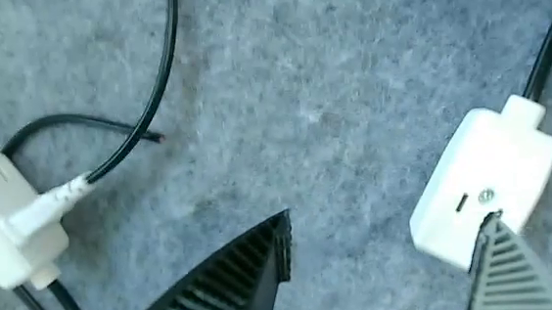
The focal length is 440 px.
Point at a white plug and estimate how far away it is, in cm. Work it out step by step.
Position in the image: (496, 161)
Edge pixels: (448, 261), (528, 100)
Span in the image = √((528 - 448)² + (261 - 100)²) = 180 px
Real span ≈ 5.7 cm
Distance = focal length × real span / span in the image = 440 × 5.7 / 180 = 13.9 cm
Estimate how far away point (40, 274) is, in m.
0.185
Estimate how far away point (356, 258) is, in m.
0.177
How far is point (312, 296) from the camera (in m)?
0.186
